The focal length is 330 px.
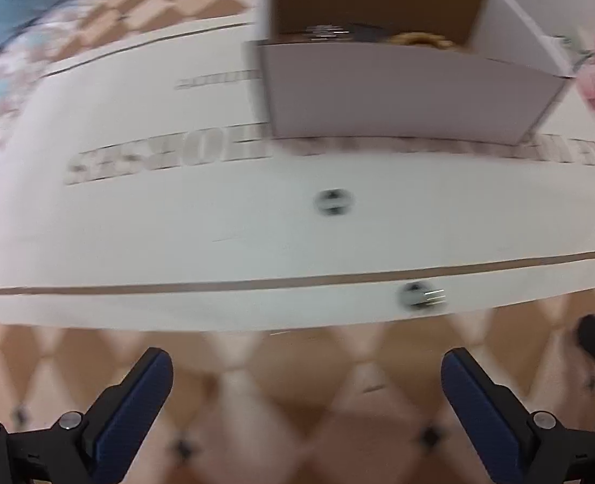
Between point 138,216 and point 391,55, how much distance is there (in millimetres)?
160

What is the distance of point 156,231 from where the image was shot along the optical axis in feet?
0.568

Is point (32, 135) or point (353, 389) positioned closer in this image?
point (353, 389)

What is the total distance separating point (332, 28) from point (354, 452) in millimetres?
283

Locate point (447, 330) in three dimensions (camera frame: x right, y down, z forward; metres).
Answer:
(0.075, 0.044, 0.149)

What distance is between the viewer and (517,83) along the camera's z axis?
136mm

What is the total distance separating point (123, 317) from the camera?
0.512ft

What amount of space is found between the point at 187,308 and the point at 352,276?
0.084m

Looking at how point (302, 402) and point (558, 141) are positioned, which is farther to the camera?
point (558, 141)

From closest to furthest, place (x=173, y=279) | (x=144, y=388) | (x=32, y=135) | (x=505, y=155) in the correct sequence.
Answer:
(x=144, y=388)
(x=173, y=279)
(x=505, y=155)
(x=32, y=135)

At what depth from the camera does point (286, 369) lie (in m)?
0.146

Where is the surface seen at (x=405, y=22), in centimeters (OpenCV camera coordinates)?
(8.6, -18.0, 21.6)

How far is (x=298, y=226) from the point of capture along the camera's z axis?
0.171 meters

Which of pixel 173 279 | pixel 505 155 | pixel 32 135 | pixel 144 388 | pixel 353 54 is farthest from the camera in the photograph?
pixel 32 135

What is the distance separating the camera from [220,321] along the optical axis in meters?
0.155

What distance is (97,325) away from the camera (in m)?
0.155

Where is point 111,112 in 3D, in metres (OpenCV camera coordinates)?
(-0.142, -0.100, 0.211)

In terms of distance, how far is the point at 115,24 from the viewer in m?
0.265

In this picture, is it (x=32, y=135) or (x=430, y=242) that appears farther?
(x=32, y=135)

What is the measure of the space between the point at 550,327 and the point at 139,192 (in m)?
0.257

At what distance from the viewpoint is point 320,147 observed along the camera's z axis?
189 millimetres

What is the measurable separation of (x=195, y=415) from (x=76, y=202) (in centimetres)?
15.4

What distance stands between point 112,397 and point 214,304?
0.085 meters
